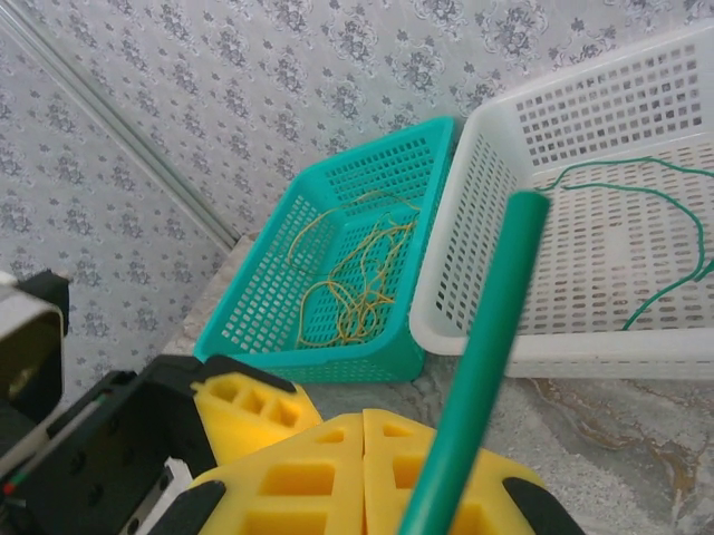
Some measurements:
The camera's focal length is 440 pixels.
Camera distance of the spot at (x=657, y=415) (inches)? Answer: The spot at (x=657, y=415) sits about 11.7 inches away.
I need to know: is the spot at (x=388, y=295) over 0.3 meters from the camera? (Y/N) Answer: Y
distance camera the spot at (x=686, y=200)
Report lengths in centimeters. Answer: Looks like 39.2 centimeters.
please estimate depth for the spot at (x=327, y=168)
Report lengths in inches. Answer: 25.5 inches, roughly.
